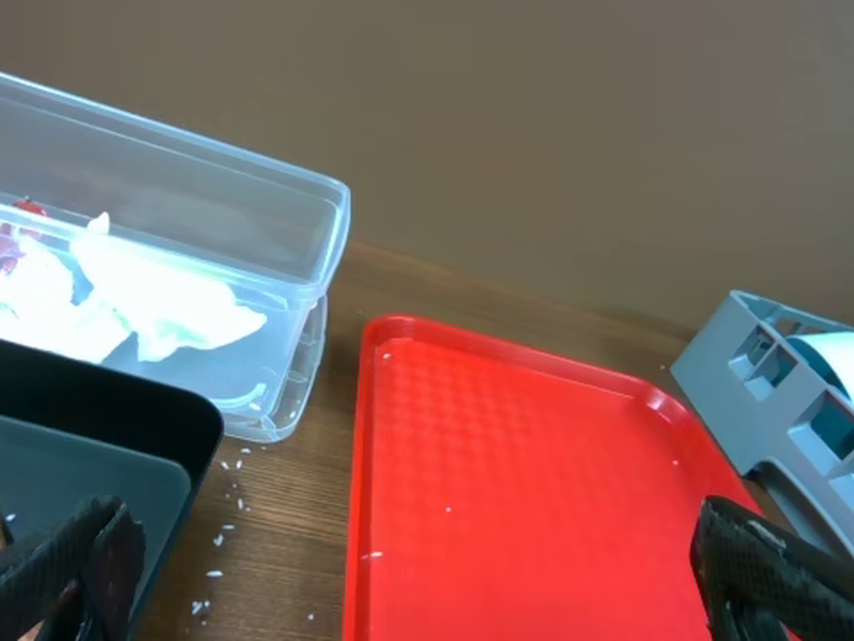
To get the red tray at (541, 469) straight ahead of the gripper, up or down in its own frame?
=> For pointing at the red tray at (541, 469), the required vertical shift in the tool frame is down.
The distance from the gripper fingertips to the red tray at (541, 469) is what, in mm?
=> Distance is 315 millimeters.
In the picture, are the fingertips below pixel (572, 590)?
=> No.
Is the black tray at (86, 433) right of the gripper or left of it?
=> Should be left.
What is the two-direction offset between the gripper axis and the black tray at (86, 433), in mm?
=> The gripper should go 167 millimeters left and 105 millimeters down.
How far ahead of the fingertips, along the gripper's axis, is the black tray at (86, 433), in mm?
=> About 164 millimeters along the axis.
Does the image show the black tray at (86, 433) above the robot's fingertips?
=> Yes.
